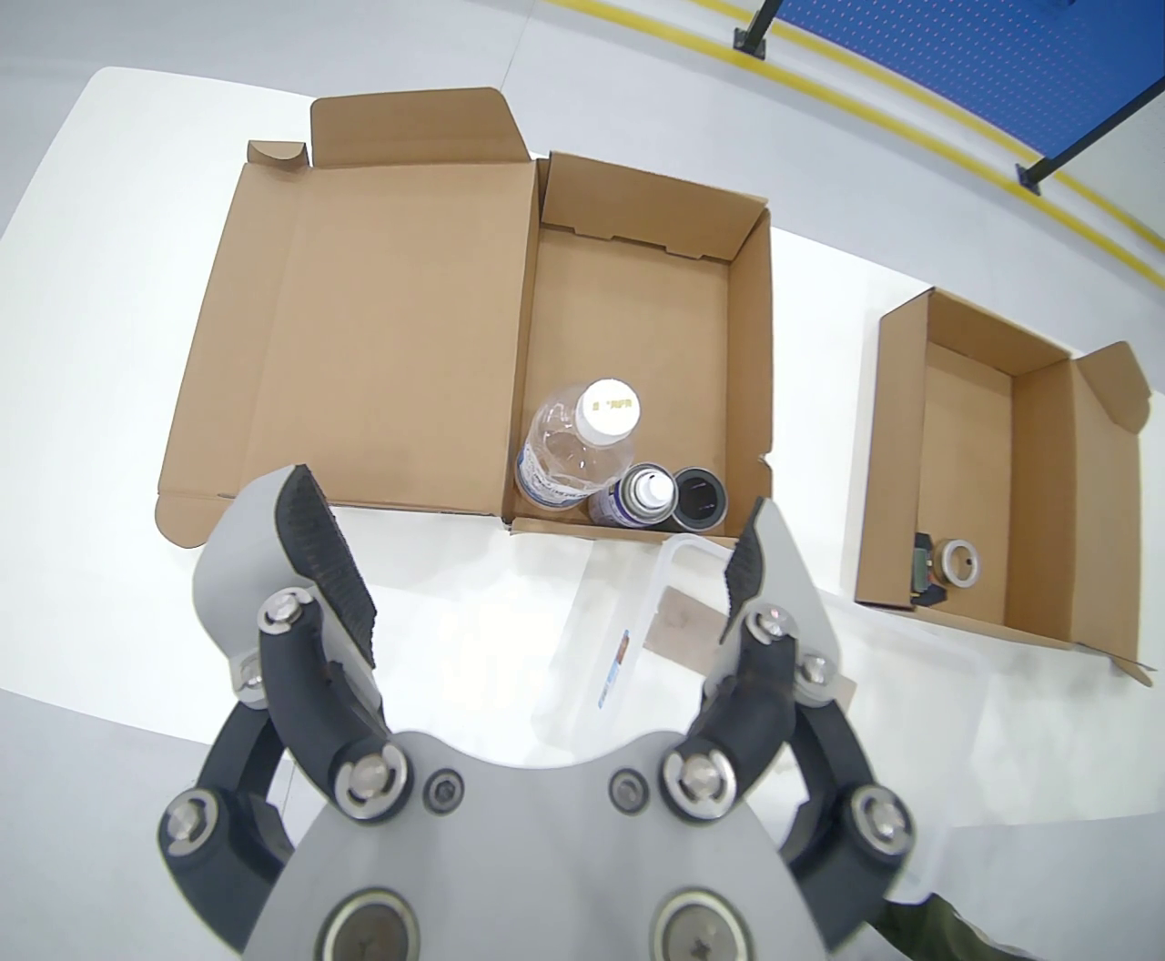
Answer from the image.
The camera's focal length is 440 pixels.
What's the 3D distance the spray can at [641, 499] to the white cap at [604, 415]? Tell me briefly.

roughly 10 centimetres

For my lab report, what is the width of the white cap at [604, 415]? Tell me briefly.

About 3 centimetres, judging by the image.

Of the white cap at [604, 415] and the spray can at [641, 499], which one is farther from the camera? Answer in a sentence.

It's the spray can.

